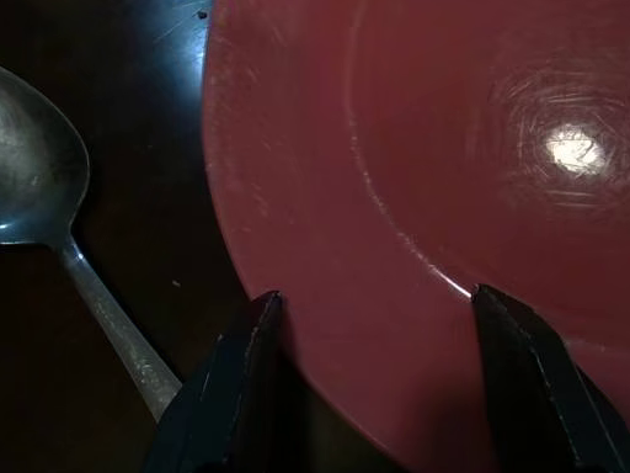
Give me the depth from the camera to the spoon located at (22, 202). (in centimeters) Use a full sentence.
The distance between the lens and the spoon located at (22, 202) is 13.1 cm.

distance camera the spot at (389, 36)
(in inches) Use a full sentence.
The distance from the camera to the spot at (389, 36) is 4.9 in.

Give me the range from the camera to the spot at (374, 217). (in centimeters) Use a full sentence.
The distance from the camera to the spot at (374, 217) is 11.8 cm.

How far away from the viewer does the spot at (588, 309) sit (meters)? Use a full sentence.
The z-distance from the camera to the spot at (588, 309) is 0.103 m.

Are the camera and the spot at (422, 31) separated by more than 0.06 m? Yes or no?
yes

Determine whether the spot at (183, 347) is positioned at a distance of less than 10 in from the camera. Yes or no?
yes

